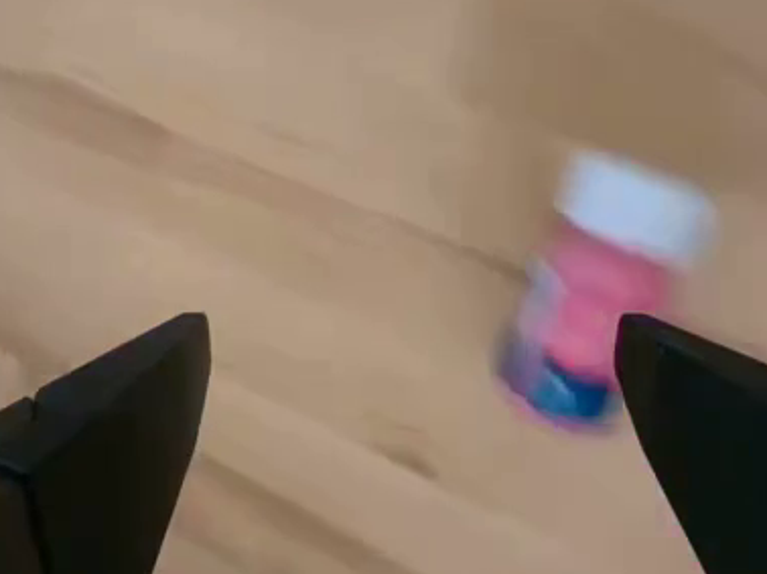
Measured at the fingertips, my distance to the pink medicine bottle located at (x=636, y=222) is 9.8 centimeters.
